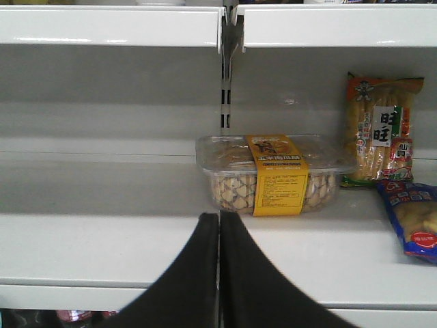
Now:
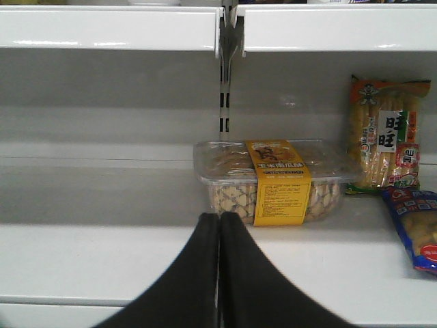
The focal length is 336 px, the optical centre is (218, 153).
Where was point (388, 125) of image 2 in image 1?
[382, 120]
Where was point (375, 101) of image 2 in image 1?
[371, 97]
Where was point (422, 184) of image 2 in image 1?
[415, 178]
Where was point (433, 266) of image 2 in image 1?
[422, 251]
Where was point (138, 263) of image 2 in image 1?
[144, 249]
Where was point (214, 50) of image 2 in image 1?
[216, 46]
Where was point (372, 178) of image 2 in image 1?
[367, 172]
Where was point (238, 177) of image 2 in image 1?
[239, 168]
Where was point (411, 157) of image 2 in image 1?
[405, 151]
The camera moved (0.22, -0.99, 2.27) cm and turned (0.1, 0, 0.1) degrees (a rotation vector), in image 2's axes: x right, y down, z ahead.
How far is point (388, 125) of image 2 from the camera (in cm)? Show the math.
Match in image 1: (382, 120)
Lens distortion: small
Corrected for the turn = (382, 120) rotated by (-0.1, 0, -0.1) degrees = (382, 120)
Disparity in x = 382 - 388 = -6 px, too small to triangulate
Estimated depth: about 56.8 cm
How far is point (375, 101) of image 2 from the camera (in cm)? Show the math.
Match in image 1: (371, 97)
Lens distortion: small
Corrected for the turn = (371, 97) rotated by (-0.1, 0, -0.1) degrees = (371, 97)
Disparity in x = 371 - 375 = -4 px, too small to triangulate
Estimated depth: about 56.9 cm
